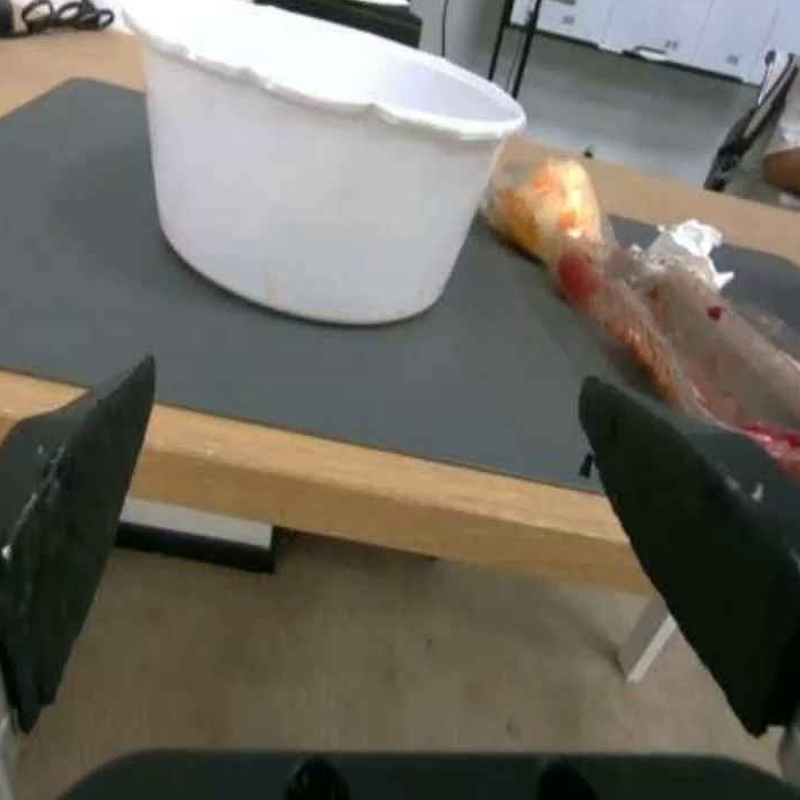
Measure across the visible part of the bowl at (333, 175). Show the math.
Actual size: about 18.1 cm
Edge pixels: (147, 113), (471, 221)
Apparent size = sqrt((471 - 147)^2 + (221 - 113)^2) = 342 px
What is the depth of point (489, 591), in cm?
133.0
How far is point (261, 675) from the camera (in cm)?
108.4
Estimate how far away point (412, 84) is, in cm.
40.1
